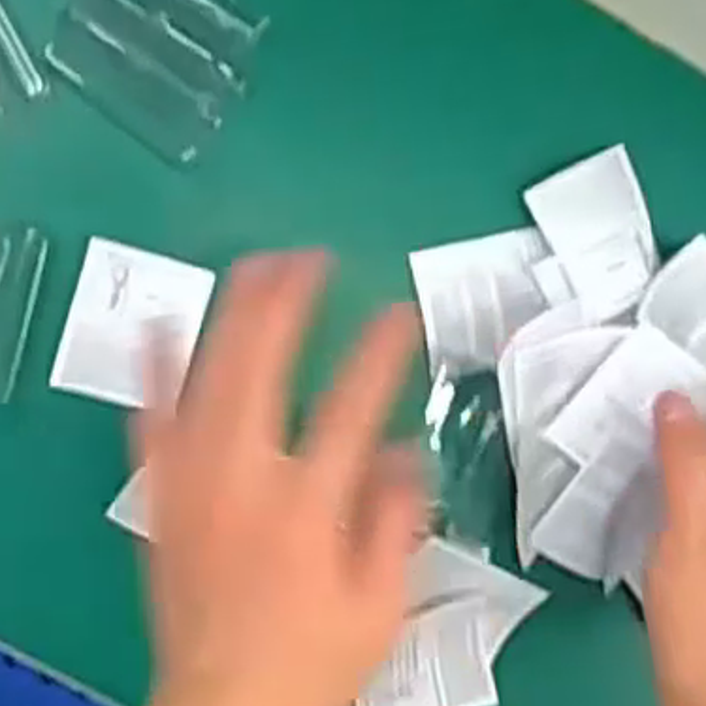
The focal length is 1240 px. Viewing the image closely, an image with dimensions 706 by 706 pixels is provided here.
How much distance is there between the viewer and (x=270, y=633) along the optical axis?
1.310 ft

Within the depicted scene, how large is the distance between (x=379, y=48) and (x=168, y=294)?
0.464ft

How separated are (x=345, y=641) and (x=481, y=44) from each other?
26.3 cm

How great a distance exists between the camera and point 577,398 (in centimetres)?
50.6

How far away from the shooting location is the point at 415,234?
22.24 inches

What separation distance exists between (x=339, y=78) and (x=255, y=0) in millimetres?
52

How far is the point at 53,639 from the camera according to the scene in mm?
578

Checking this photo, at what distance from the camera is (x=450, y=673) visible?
1.738ft

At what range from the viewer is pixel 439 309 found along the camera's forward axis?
52.0 centimetres

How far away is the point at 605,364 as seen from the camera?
1.652 ft

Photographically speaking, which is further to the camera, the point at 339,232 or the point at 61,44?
the point at 339,232

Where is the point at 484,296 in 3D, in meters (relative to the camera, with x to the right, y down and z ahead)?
(0.054, -0.024, 0.523)

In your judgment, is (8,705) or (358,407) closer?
(358,407)

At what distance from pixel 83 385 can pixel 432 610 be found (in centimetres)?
16.9

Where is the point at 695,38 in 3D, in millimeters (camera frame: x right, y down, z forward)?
(148, -137, 549)

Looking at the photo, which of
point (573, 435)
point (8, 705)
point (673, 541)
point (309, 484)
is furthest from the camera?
point (8, 705)

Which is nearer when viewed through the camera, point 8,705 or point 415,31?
point 415,31

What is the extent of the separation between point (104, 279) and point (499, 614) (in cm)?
21.2

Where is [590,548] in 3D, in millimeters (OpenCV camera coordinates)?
(94, 78, 522)

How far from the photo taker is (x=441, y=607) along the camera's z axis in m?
0.53

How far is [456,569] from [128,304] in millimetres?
171

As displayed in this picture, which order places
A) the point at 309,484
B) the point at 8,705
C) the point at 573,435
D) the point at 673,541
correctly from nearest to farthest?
the point at 309,484 < the point at 673,541 < the point at 573,435 < the point at 8,705

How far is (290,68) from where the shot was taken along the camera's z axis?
52.4cm
